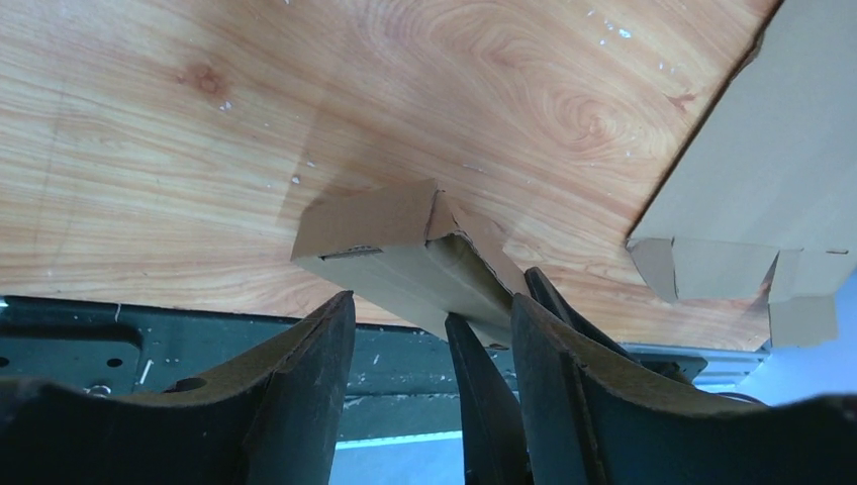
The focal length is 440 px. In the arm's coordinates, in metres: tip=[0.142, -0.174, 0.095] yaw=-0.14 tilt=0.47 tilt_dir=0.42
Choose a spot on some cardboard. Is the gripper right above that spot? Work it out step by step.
Cardboard: pixel (391, 241)
Where the gripper would land: (407, 256)
Offset right in the picture: about -0.005 m
Offset up in the picture: about 0.005 m
Picture right, in the arm's axes = (cos(yaw), sin(yaw)) = (cos(-0.14), sin(-0.14)) = (0.990, -0.140)
Picture up, in the arm's axes = (-sin(yaw), cos(yaw)) = (0.140, 0.990)
Move = offset right * picture right + offset up * picture up = -0.005 * (0.990, -0.140) + 0.005 * (0.140, 0.990) = (-0.004, 0.006) m
Goal = tip + move = (0.142, -0.174) + (-0.004, 0.006) = (0.138, -0.168) m
Distance to move = sqrt((-0.004)^2 + 0.006^2) = 0.007 m
Lined up (within 0.02 m)? 0.007 < 0.02, so yes
